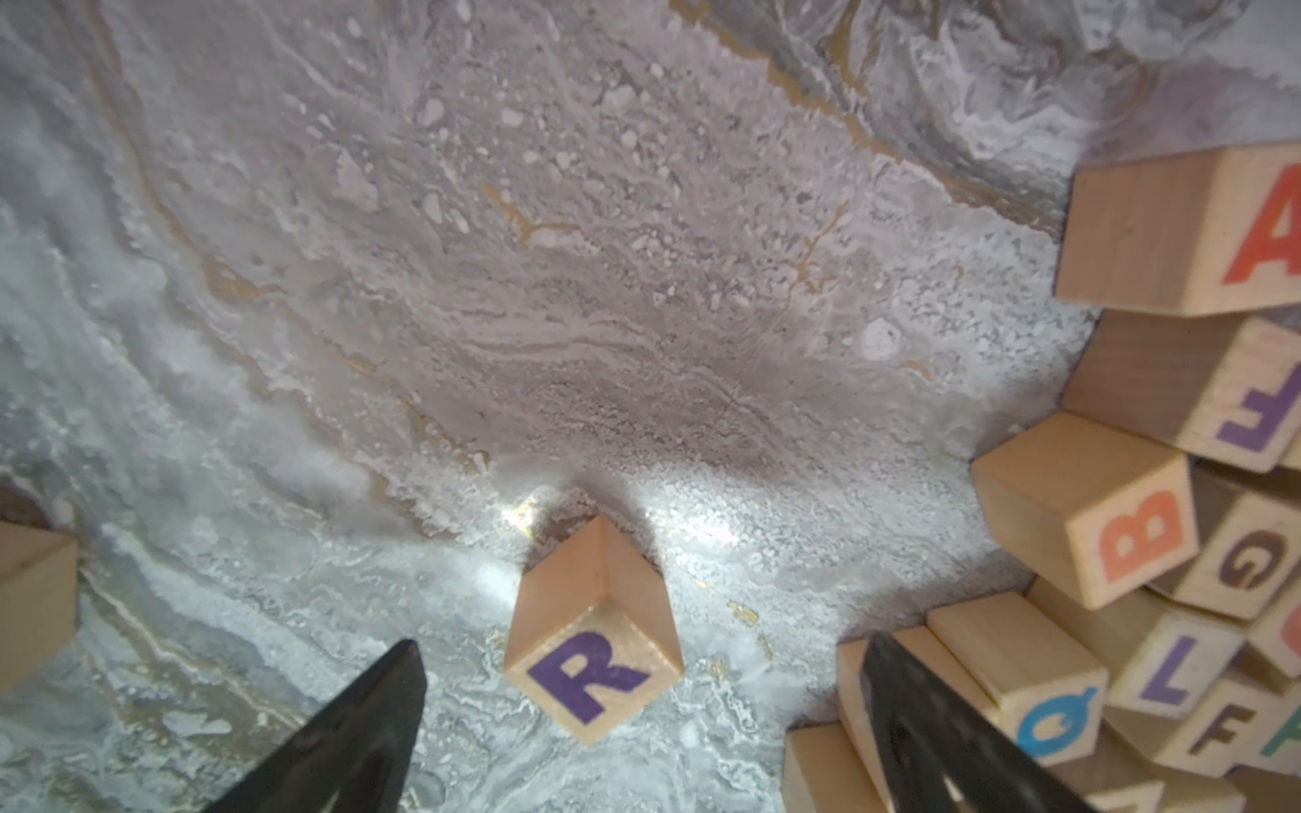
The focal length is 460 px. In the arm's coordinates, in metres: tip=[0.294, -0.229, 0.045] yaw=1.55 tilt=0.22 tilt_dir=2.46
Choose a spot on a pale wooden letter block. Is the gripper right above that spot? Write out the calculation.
Pale wooden letter block: at (593, 656)
Where the gripper would land: (643, 640)
Error right in the picture ≈ -0.011 m
Error up in the picture ≈ -0.002 m
Picture right, in the arm's axes = (cos(yaw), sin(yaw)) = (cos(1.55), sin(1.55)) = (0.021, 1.000)
Picture up, in the arm's axes = (-sin(yaw), cos(yaw)) = (-1.000, 0.021)
Move = error right × picture right + error up × picture up = -0.011 × (0.021, 1.000) + (-0.002) × (-1.000, 0.021) = (0.002, -0.011) m
New position = tip + move = (0.294, -0.229) + (0.002, -0.011) = (0.296, -0.240) m
Distance to move = √(0.002² + (-0.011)²) = 0.011 m
Lined up (within 0.02 m)? 0.011 < 0.02, so yes
